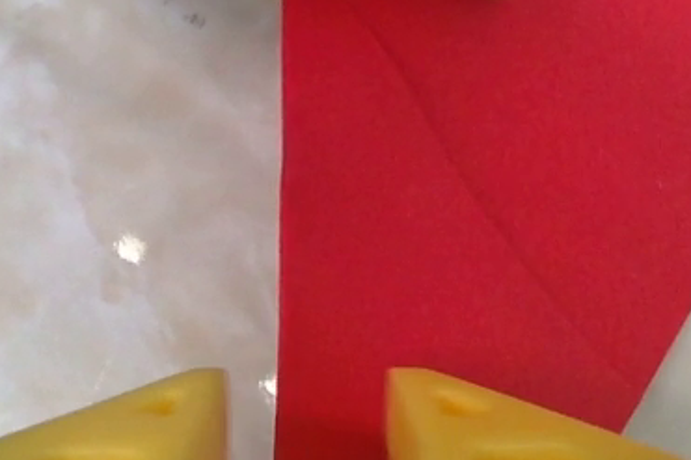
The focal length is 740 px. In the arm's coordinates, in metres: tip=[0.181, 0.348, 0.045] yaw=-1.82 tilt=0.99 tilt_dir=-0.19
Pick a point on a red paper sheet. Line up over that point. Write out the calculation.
Red paper sheet: at (522, 183)
Spot straight below the gripper: (327, 440)
Error right in the image ≈ 0.036 m
Error up in the image ≈ 0.043 m
Image right, in the arm's axes = (cos(yaw), sin(yaw)) = (cos(-1.82), sin(-1.82)) = (-0.247, -0.969)
Image up, in the arm's axes = (-sin(yaw), cos(yaw)) = (0.969, -0.247)
Move = error right × image right + error up × image up = 0.036 × (-0.247, -0.969) + 0.043 × (0.969, -0.247) = (0.033, -0.046) m
New position = tip + move = (0.181, 0.348) + (0.033, -0.046) = (0.214, 0.302) m
Distance to move = √(0.033² + (-0.046)²) = 0.057 m
Lined up before moving (within 0.02 m)? 0.057 ≥ 0.02, so no
